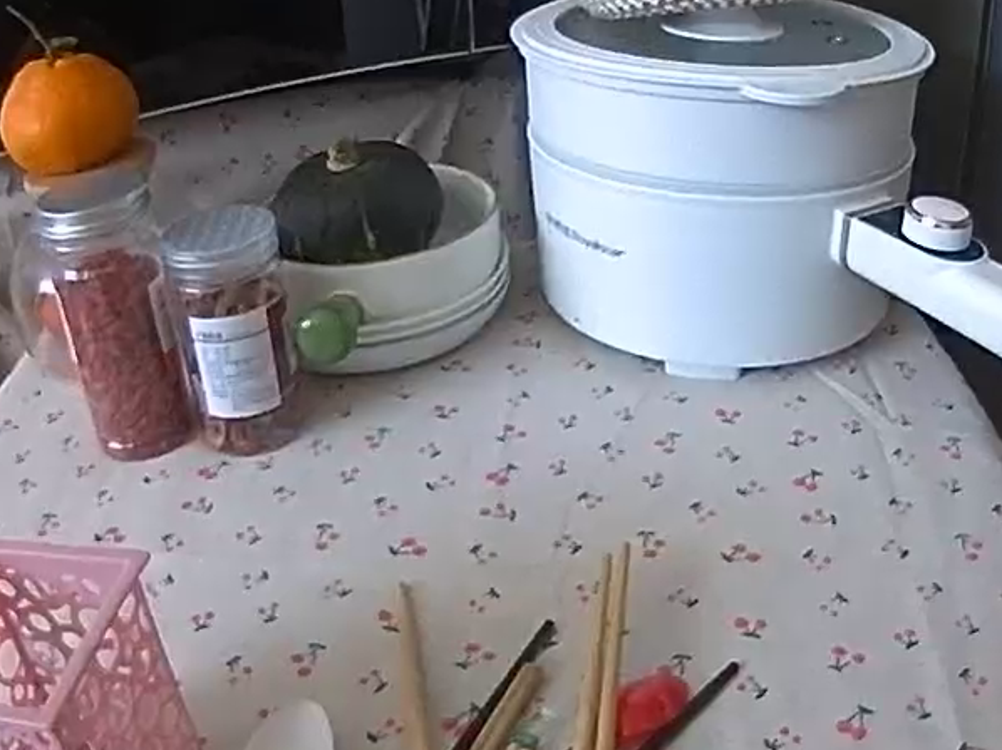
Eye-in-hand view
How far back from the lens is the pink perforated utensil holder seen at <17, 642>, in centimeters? 34.4 cm
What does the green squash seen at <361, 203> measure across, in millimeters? 98 mm
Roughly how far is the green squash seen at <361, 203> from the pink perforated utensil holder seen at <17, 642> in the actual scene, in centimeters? 31.2 cm
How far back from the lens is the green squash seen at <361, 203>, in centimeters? 54.7 cm
